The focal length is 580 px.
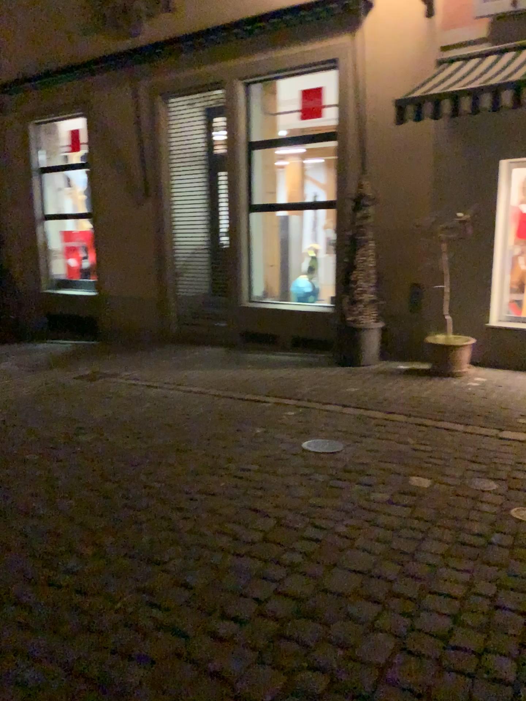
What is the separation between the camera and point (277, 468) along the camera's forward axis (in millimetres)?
3721

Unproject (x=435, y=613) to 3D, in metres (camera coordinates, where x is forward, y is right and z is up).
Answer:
(2.20, 0.66, -1.03)

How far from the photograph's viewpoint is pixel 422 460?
388cm

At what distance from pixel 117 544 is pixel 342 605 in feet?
3.60

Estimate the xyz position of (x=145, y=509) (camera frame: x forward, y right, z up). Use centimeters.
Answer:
(311, -63, -90)

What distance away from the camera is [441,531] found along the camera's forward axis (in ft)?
9.47

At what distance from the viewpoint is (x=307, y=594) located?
2.32 m

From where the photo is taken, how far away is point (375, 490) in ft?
11.1

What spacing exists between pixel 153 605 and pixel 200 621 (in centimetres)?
22

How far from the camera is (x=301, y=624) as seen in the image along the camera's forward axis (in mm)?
2129

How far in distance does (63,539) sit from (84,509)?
13.4 inches

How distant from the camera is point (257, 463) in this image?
150 inches

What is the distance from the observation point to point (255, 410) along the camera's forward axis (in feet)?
16.1

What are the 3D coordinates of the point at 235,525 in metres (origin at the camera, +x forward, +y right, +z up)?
(2.91, -0.13, -0.92)

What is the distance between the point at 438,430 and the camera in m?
4.48

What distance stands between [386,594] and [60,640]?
1.25m
